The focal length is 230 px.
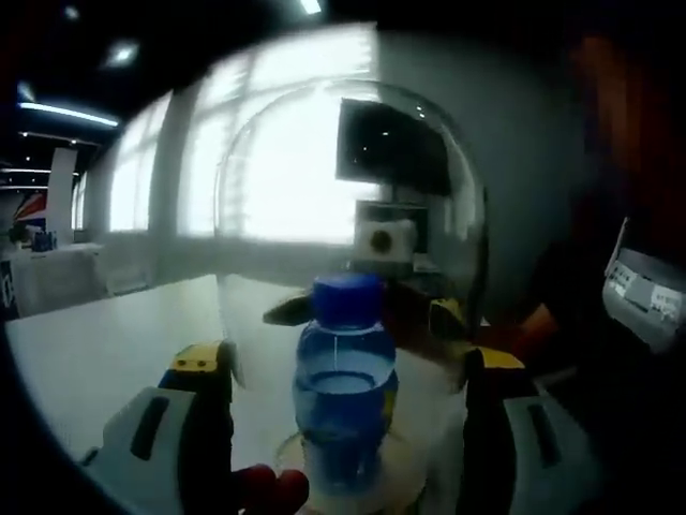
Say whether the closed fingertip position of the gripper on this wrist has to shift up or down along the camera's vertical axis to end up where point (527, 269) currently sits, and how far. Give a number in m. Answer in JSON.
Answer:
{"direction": "down", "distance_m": 0.071}

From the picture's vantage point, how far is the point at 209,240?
1553 mm

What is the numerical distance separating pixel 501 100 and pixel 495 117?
6.89 inches

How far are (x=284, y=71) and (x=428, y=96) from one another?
118.7 centimetres

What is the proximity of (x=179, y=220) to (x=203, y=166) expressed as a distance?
0.542 metres

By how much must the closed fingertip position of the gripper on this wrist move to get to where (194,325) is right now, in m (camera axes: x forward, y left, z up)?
(0.352, 0.406, -0.154)

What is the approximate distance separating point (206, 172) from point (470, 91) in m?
2.088

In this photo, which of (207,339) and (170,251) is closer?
(207,339)

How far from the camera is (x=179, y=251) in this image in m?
1.661

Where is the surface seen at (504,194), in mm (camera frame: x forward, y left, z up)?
(1031, -879, 304)

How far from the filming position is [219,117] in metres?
1.558

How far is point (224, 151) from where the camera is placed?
1.529 meters

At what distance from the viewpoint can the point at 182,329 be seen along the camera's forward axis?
0.435 metres

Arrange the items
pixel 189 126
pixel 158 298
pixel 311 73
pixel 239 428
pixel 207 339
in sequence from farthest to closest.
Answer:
1. pixel 189 126
2. pixel 311 73
3. pixel 158 298
4. pixel 207 339
5. pixel 239 428

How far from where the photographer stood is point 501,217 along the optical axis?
41.15 inches

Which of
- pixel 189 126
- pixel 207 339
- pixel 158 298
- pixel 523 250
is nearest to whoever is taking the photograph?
pixel 207 339

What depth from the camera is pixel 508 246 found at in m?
1.037

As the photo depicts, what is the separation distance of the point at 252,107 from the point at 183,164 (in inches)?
35.09

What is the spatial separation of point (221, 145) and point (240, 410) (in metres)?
1.926

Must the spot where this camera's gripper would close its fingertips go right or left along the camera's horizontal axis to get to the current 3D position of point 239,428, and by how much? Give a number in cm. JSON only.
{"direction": "left", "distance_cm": 13.9}

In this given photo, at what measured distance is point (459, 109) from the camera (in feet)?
3.547

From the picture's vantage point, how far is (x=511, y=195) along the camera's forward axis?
40.03 inches

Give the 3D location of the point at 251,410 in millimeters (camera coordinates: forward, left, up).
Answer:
(241, 139, -231)

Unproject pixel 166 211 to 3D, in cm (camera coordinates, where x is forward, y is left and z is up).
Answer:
(171.1, 182.2, 36.9)

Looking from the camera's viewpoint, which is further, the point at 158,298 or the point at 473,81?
the point at 473,81

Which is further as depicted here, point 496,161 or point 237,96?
point 237,96

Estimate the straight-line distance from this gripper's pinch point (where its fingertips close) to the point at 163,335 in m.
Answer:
0.537
